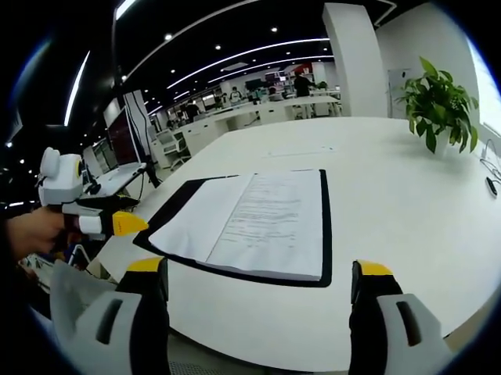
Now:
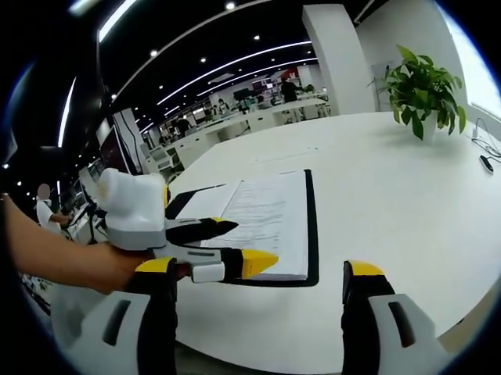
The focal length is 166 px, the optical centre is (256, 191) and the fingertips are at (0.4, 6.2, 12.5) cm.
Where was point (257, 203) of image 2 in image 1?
[271, 199]
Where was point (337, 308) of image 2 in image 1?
[346, 308]
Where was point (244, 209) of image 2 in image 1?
[258, 204]
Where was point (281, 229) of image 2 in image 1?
[296, 228]
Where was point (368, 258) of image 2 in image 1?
[376, 262]
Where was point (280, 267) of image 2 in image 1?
[294, 266]
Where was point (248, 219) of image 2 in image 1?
[262, 215]
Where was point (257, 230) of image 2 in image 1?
[272, 227]
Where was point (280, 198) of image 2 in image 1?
[295, 196]
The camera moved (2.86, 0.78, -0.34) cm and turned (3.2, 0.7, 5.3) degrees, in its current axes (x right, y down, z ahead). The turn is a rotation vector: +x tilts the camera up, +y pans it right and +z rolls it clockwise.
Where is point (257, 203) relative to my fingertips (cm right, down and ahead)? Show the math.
In image 1: (271, 199)
Lens distortion: small
Without the rotation = (271, 199) rotated by (-3.2, -0.7, -5.3) degrees = (270, 207)
Shift in x = 270 - 257 = 13 px
Pixels from centre = 270 - 256 = 14 px
Depth = (focal length · move right - pixels from centre · move ahead) / shift = (166 · 2.86 - 14 · (-0.34)) / 13 = (474.76 - (-4.76)) / 13 = 479.52 / 13 = 36.9 cm
Right of the camera = (x - centre x) · depth / focal length = (257 - 256) · 36.9 / 166 = 0.2 cm
Down from the camera = (y - centre y) · depth / focal length = (203 - 191) · 36.9 / 166 = 2.7 cm
From the fingertips = (right, down, depth) - fingertips = (0.2, 2.7, 36.9) - (0.4, 6.2, 12.5) = (-0.2, -3.5, 24.4) cm
Would the fingertips close on that exact spot? no
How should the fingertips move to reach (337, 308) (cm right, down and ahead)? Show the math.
In image 1: (346, 308)
Lens distortion: too large to triangulate
Estimated depth ≈ 14.1 cm
Right of the camera ≈ 9.5 cm
Down from the camera ≈ 13.7 cm
From the fingertips = (right, down, depth) - fingertips = (9.5, 13.7, 14.1) - (0.4, 6.2, 12.5) = (9.1, 7.5, 1.6) cm
Would the fingertips close on that exact spot? no
